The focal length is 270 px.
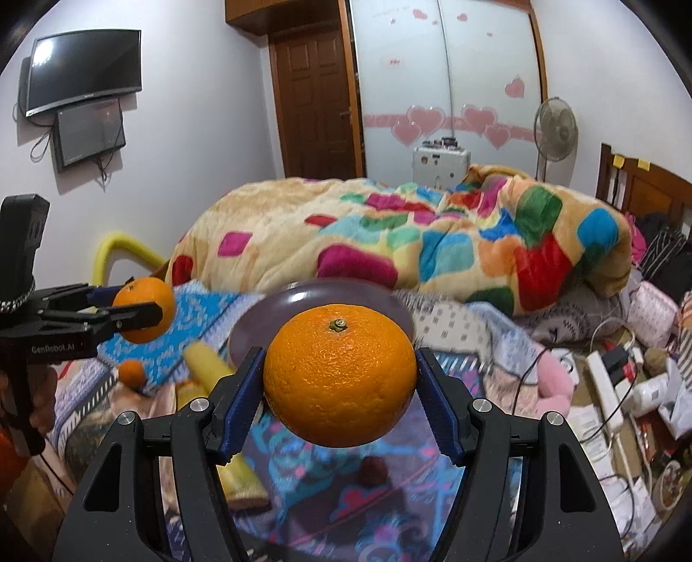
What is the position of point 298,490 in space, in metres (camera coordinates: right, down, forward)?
(-0.028, 0.144, 0.148)

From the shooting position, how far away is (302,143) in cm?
247.6

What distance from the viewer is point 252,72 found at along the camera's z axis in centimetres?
192.1

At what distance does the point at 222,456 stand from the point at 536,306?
0.564 m

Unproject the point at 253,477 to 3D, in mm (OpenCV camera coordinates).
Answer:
(-56, 126, 137)

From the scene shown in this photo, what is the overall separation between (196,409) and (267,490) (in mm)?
133

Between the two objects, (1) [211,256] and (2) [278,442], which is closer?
(2) [278,442]

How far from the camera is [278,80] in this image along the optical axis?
2.114 m

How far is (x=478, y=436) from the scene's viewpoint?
61 millimetres

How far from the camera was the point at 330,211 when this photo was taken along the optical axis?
2.491ft

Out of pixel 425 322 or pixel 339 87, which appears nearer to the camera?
pixel 425 322

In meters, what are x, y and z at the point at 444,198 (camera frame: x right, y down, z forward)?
(0.409, -0.340, 0.930)

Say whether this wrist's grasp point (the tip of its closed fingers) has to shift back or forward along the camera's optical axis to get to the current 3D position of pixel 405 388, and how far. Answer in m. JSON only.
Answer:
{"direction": "back", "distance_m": 0.034}

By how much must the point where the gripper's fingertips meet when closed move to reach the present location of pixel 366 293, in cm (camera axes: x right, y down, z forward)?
(3.3, -2.8, 19.9)

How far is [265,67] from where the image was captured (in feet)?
6.690

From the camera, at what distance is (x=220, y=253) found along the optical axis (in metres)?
0.637

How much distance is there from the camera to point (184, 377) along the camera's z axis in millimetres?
249

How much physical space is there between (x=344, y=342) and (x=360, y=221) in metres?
0.582

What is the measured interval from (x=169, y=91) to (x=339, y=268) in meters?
1.742

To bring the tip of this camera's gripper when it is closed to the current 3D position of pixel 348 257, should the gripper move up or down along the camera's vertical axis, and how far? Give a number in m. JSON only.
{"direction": "up", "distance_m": 0.090}

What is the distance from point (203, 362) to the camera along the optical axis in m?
0.227

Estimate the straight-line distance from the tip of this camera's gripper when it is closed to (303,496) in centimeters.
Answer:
11.4

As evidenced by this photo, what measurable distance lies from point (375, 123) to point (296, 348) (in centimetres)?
208.5

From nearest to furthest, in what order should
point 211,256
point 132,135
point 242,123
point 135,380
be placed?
point 135,380 < point 211,256 < point 132,135 < point 242,123

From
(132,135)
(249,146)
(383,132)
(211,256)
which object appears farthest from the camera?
(249,146)

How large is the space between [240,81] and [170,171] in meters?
1.256

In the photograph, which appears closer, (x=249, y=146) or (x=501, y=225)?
(x=501, y=225)
